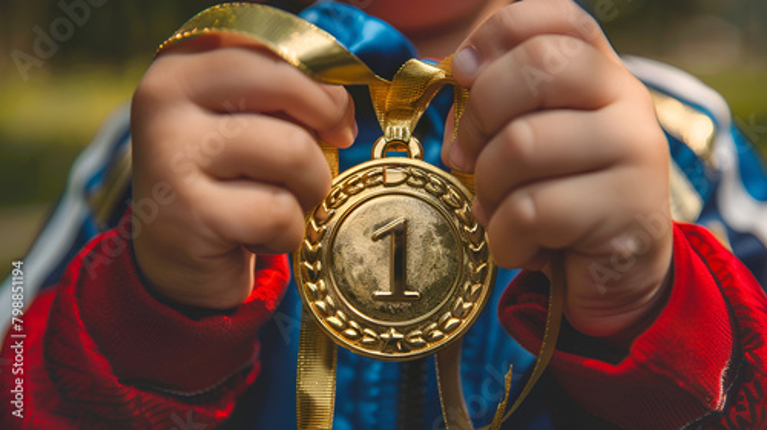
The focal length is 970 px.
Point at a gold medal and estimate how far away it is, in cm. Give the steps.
Pixel: (395, 258)
Edge pixels: (390, 360), (399, 143)
Size in the image = sqrt((399 - 390)^2 + (360 - 143)^2) = 217 px
True size: about 5.4 cm
Depth = focal length * true size / size in the image = 970 * 5.4 / 217 = 24.1 cm
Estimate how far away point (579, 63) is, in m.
0.22
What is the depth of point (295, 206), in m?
0.23
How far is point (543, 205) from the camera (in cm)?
22.2
